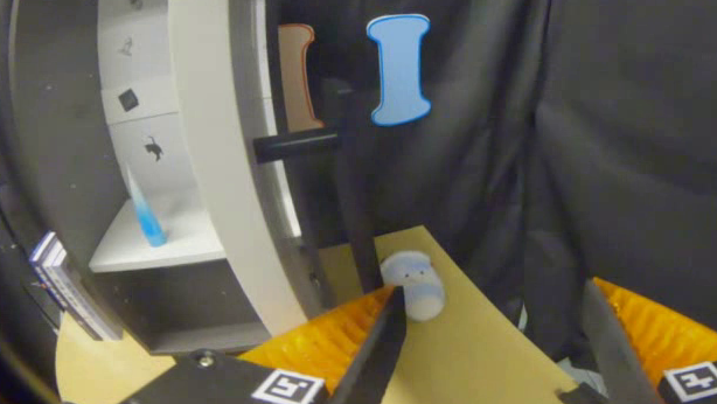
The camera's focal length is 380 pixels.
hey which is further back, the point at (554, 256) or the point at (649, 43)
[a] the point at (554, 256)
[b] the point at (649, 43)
a
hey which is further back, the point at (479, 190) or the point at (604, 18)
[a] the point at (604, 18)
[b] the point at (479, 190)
b
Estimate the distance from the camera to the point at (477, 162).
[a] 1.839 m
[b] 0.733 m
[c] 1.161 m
c
